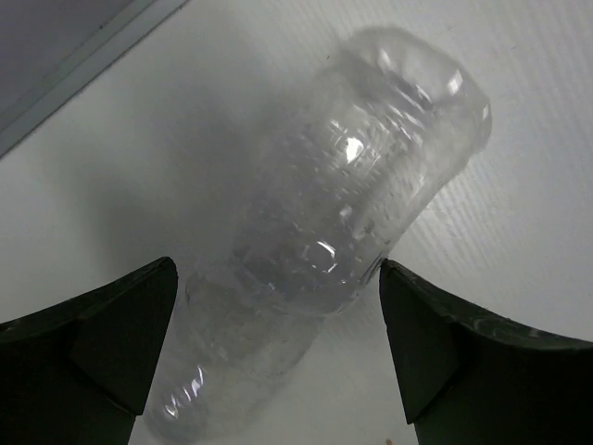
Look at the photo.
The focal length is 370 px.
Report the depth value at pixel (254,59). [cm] About 16.1 centimetres.
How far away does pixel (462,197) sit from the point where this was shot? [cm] About 17.2 centimetres.
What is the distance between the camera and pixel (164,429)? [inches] About 8.7 inches.
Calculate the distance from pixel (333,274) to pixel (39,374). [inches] About 5.1 inches.
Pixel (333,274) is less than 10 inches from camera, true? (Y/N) Y.
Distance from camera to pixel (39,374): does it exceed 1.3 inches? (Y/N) Y.
